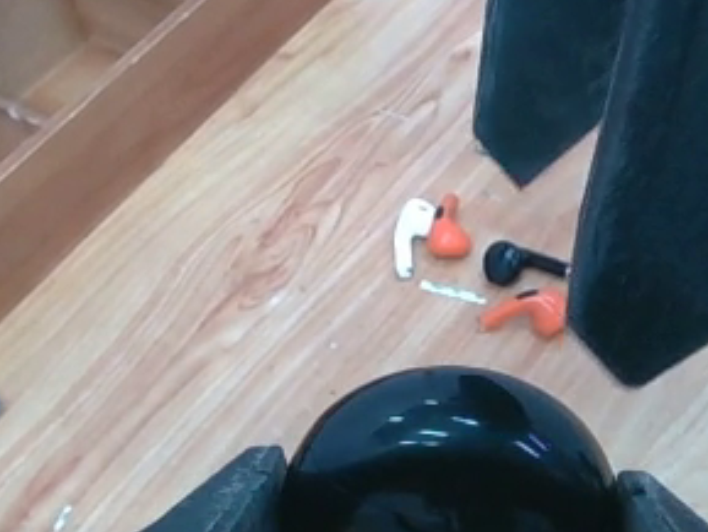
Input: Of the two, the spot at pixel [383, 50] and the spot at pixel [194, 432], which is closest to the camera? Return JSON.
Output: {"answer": "spot at pixel [194, 432]"}
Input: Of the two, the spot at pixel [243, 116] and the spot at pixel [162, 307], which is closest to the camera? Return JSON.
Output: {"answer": "spot at pixel [162, 307]"}
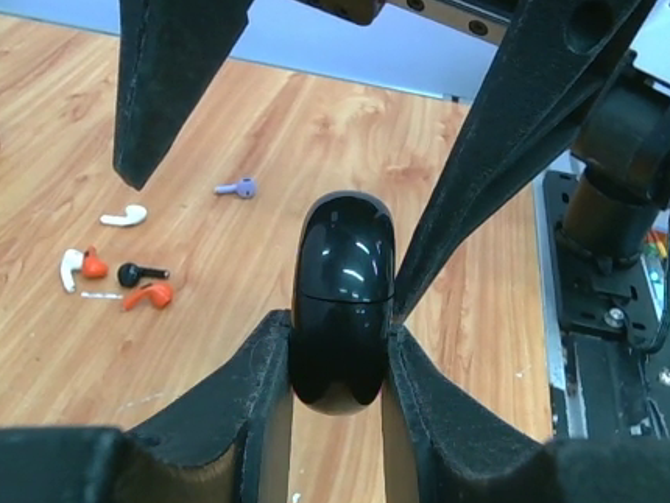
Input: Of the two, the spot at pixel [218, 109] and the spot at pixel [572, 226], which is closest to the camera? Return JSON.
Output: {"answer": "spot at pixel [572, 226]"}
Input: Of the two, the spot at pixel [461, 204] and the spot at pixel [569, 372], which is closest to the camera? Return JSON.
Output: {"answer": "spot at pixel [461, 204]"}
